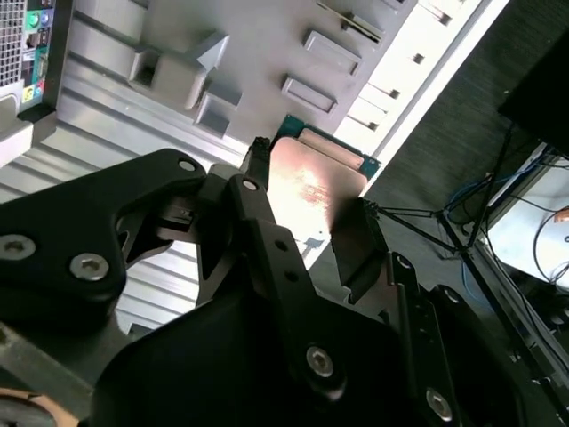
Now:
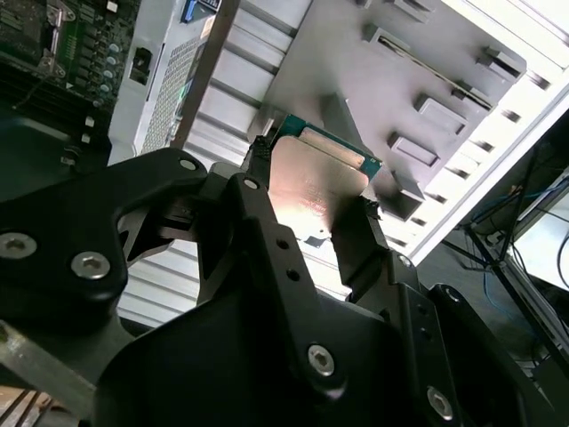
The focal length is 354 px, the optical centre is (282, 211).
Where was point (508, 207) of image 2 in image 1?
[480, 194]
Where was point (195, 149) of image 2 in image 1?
[79, 99]
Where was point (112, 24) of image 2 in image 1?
out of view
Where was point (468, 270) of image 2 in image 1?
[445, 261]
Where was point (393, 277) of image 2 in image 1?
on the gripper
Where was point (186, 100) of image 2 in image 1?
[52, 38]
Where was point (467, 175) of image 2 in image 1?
[377, 127]
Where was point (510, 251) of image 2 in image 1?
[484, 239]
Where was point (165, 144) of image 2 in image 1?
[30, 86]
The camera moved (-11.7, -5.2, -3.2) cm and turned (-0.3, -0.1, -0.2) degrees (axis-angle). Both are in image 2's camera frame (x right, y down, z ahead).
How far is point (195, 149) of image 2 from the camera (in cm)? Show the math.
In image 1: (79, 99)
Lens distortion: small
Without the rotation = (79, 99) rotated by (0.3, 0.1, 0.2) degrees = (80, 96)
Shift in x = 80 - 195 = -115 px
Pixels from centre = 80 - 282 = -202 px
Depth = (focal length · move right - pixels from centre · move ahead) / shift = (354 · (-11.7) - (-202) · (-3.2)) / (-115) = (-4141.8 - 646.4) / (-115) = -4788.2 / (-115) = 41.6 cm
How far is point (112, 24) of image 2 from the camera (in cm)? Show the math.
In image 1: out of view, so can't triangulate
Estimated depth ≈ 31.9 cm
